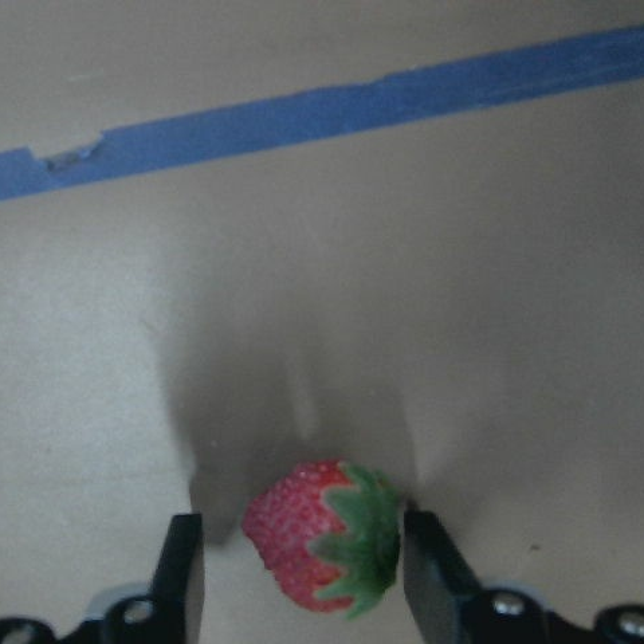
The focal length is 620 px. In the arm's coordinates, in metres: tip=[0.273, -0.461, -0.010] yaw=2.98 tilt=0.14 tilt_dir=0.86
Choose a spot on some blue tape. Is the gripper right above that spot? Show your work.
Blue tape: pixel (624, 54)
Where the gripper would land: (302, 548)
Offset right in the image ≈ 0.064 m
Offset up in the image ≈ 0.115 m
Image right, in the arm's axes = (cos(yaw), sin(yaw)) = (cos(2.98), sin(2.98)) = (-0.987, 0.161)
Image up, in the arm's axes = (-sin(yaw), cos(yaw)) = (-0.161, -0.987)
Move = offset right * image right + offset up * image up = 0.064 * (-0.987, 0.161) + 0.115 * (-0.161, -0.987) = (-0.082, -0.103) m
Goal = tip + move = (0.273, -0.461) + (-0.082, -0.103) = (0.191, -0.564) m
Distance to move = sqrt((-0.082)^2 + (-0.103)^2) = 0.132 m
Lined up (within 0.02 m)? 0.132 >= 0.02, so no
